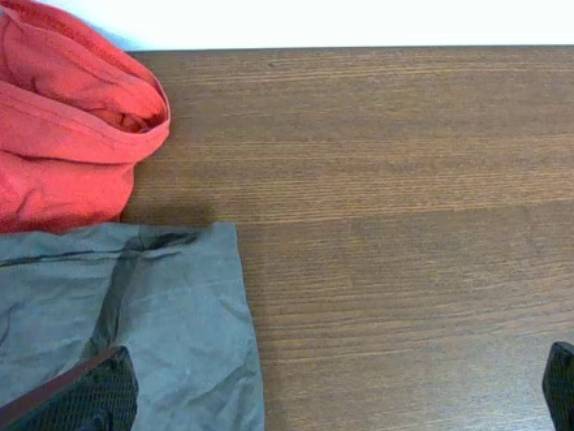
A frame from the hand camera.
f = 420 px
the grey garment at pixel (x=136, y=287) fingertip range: 212 mm.
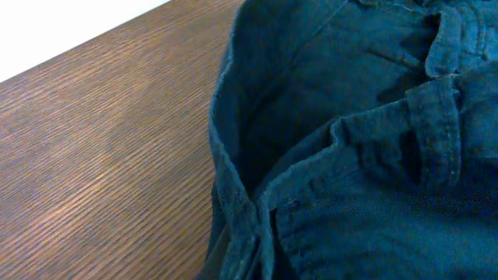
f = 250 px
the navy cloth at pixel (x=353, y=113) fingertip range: 89 mm.
